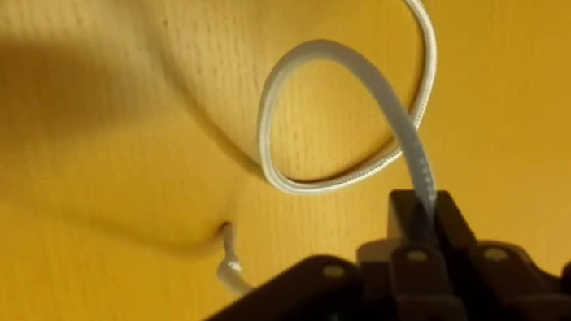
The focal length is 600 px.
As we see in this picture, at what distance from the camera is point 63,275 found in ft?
0.835

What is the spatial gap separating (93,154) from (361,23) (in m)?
0.146

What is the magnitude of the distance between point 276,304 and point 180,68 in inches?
6.55

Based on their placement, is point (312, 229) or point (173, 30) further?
point (312, 229)

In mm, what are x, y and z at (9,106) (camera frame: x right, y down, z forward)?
(-100, -20, 223)

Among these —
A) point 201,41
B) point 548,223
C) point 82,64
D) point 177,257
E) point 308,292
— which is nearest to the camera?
point 308,292

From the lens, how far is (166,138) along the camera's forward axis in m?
0.262

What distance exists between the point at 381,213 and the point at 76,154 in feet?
0.594

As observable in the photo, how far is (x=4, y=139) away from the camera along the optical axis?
0.740 feet

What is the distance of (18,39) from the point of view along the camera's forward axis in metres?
0.218

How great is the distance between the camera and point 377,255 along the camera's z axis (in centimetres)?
14.6

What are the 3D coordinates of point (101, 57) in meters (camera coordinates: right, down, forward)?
(-0.072, -0.041, 0.237)

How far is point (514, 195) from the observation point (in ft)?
1.410

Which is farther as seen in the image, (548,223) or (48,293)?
(548,223)

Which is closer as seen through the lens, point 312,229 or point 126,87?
point 126,87

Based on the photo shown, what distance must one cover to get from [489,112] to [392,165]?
8.7cm

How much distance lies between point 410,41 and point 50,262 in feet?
0.692

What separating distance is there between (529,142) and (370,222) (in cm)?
15.1

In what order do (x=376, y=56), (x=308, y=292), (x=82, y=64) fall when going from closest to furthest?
(x=308, y=292)
(x=82, y=64)
(x=376, y=56)

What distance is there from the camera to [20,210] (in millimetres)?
237

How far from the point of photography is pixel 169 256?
28.1 centimetres

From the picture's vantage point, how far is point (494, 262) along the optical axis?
0.406ft

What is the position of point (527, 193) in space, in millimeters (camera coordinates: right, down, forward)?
(181, 24, 439)
